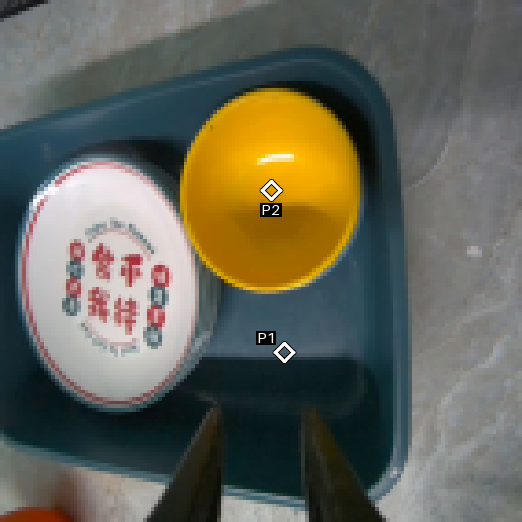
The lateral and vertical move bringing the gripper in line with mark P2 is 0.01 m to the right and 0.04 m up.
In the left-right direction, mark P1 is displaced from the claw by 0.02 m to the right.
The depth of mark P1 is 0.24 m.
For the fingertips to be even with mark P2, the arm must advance 0.14 m.
